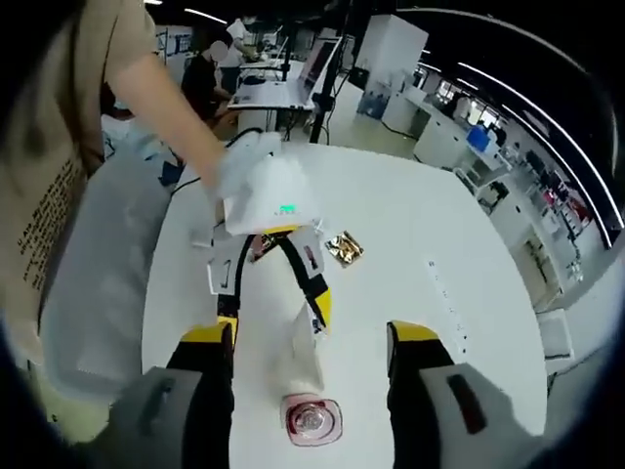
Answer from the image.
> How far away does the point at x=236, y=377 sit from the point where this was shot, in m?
0.227 metres
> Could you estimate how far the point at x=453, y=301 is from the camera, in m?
0.378 metres
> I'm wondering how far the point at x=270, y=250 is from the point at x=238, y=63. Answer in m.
2.221 metres
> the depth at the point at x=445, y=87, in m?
3.051 metres
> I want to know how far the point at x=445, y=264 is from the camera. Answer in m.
0.445 metres
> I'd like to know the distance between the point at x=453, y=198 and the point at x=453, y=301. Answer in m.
0.493 metres
